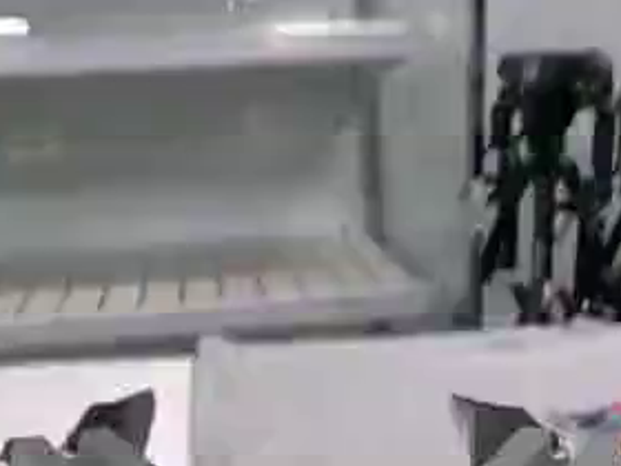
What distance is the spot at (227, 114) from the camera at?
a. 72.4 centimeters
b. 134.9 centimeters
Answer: b.
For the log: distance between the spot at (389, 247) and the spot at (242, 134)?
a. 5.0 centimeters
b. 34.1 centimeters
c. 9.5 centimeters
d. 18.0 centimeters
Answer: b.
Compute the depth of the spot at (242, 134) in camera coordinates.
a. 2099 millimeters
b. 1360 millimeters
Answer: b.
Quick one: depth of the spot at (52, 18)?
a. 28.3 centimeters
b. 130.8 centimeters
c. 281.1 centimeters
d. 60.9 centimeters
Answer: b.
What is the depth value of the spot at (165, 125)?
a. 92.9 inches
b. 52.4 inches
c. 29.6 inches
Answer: b.
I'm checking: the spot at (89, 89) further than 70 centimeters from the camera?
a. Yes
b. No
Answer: a.
